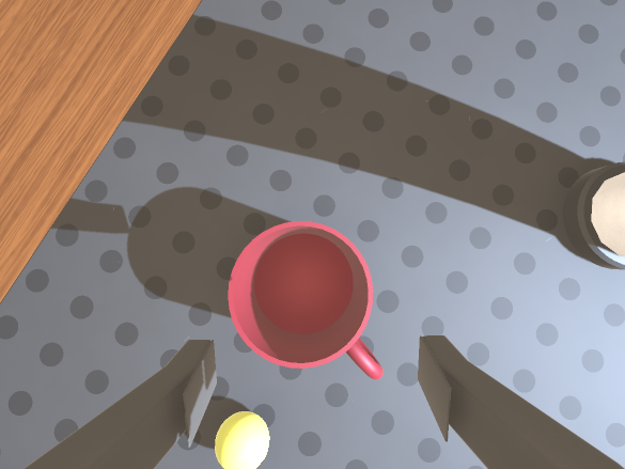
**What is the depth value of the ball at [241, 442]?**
256 mm

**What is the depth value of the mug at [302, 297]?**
295 mm

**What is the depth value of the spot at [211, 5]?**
313 mm

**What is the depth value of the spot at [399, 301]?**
299 mm

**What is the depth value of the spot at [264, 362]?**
296 mm

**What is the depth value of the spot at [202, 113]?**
308 mm

